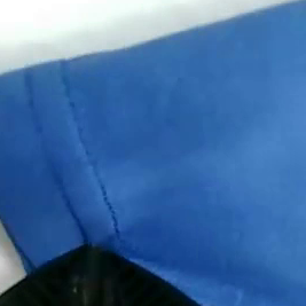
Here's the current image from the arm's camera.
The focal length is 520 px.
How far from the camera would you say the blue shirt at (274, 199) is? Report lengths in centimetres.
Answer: 13.5 cm
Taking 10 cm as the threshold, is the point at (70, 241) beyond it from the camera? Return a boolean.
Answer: true
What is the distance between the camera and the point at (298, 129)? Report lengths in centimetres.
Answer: 13.2 cm
